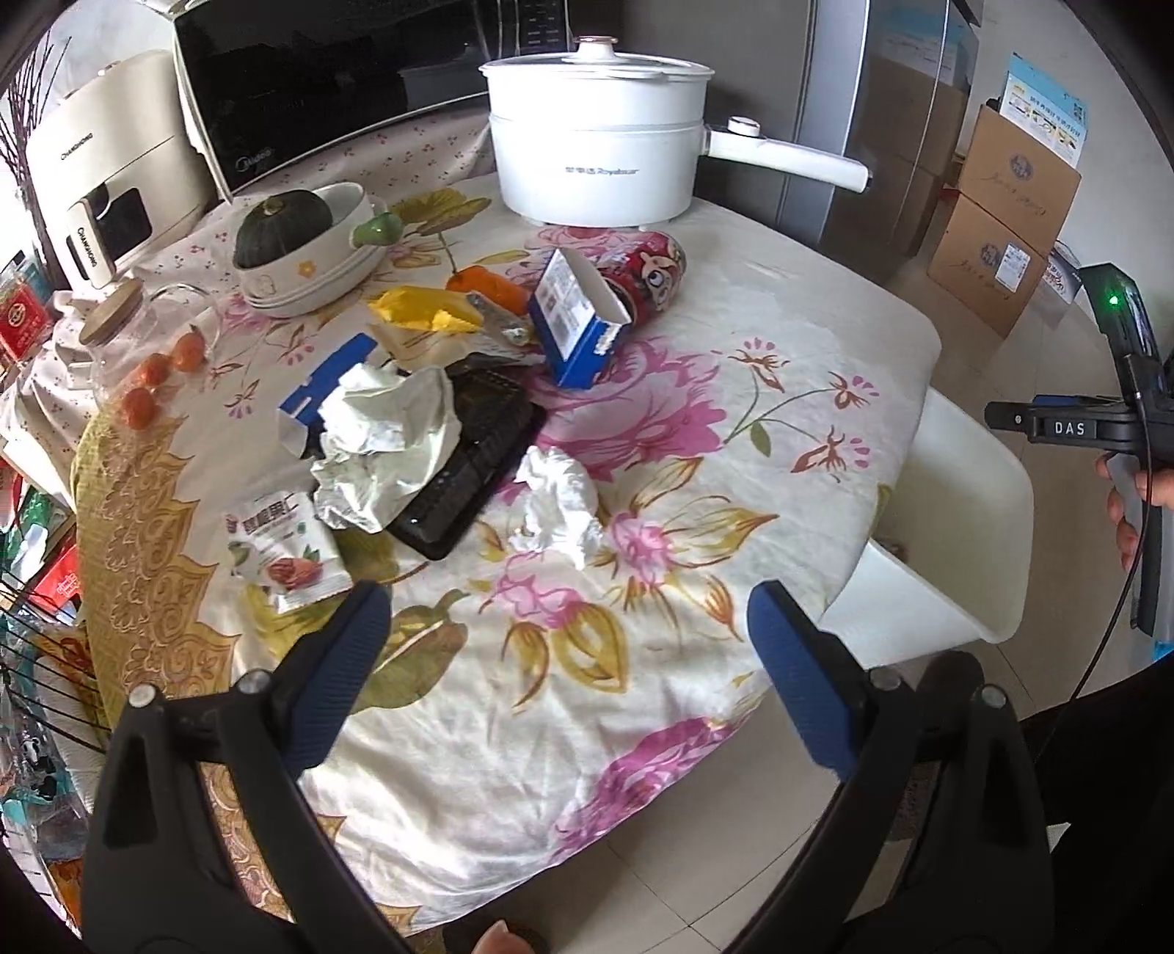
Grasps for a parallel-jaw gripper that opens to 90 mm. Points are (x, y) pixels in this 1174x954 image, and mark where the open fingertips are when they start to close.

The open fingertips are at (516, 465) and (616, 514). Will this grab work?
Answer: No

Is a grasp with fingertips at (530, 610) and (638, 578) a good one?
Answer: No

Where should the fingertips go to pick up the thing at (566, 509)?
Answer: [[512, 518], [613, 506]]

